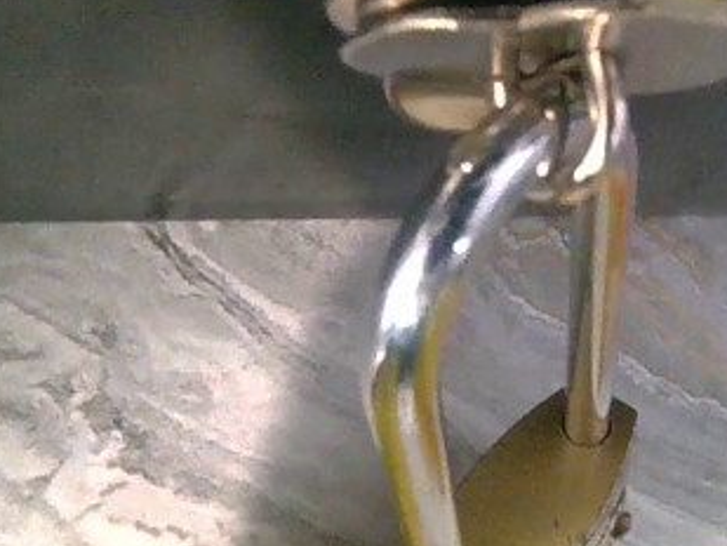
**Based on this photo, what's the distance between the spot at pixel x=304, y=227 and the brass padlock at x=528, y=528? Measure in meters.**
0.040 meters

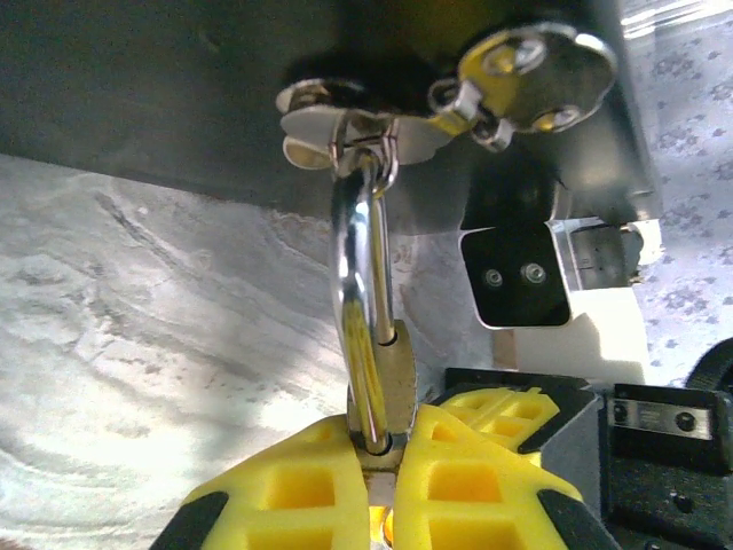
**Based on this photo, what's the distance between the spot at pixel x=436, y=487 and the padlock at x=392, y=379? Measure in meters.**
0.019 meters

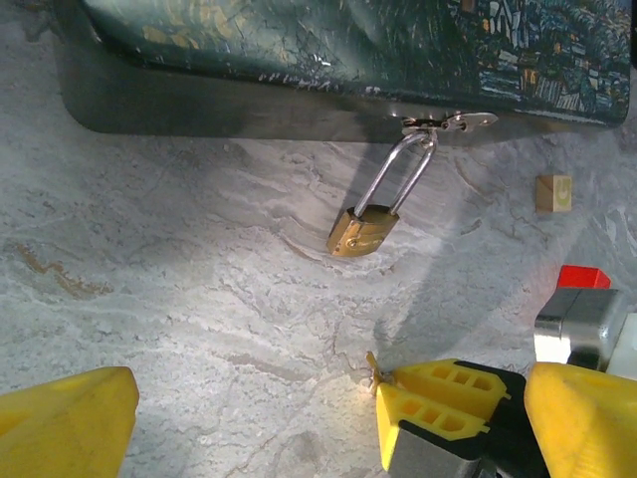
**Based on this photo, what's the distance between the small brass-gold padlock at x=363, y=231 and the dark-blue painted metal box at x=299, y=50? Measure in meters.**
0.107 meters

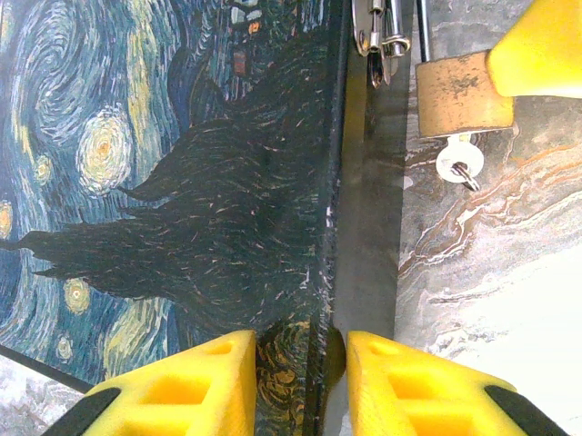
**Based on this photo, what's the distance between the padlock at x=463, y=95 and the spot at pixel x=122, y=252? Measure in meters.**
0.128 meters

